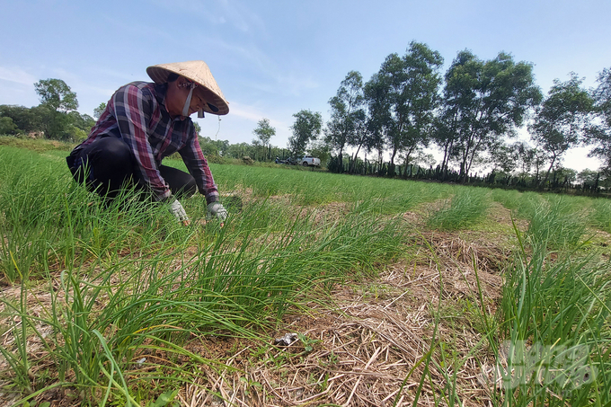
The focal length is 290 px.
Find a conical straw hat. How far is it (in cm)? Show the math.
Location: (195, 76)
Endpoints: (154, 65), (228, 103)
Span in pixels = sqrt((228 - 154)^2 + (103 - 65)^2) = 83 px
True span: about 39.8 cm
Depth = focal length * true span / span in pixels = 290 * 39.8 / 83 = 139.1 cm
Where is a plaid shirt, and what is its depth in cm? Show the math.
Location: (154, 136)
Endpoints: (110, 98), (216, 197)
Span in pixels = sqrt((216 - 110)^2 + (197 - 98)^2) = 145 px
True span: about 67.2 cm
Depth = focal length * true span / span in pixels = 290 * 67.2 / 145 = 134.4 cm
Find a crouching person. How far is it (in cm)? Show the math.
Location: (154, 138)
Endpoints: (104, 196), (210, 74)
Span in pixels = sqrt((210 - 104)^2 + (196 - 74)^2) = 162 px
True span: about 74.8 cm
Depth = focal length * true span / span in pixels = 290 * 74.8 / 162 = 133.9 cm
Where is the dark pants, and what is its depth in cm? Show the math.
Location: (120, 170)
Endpoints: (66, 158), (196, 187)
Span in pixels = sqrt((196 - 66)^2 + (187 - 158)^2) = 133 px
True span: about 59.0 cm
Depth = focal length * true span / span in pixels = 290 * 59.0 / 133 = 128.6 cm
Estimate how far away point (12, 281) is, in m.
0.756
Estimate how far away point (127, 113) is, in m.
1.250
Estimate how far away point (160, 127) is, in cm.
139.3
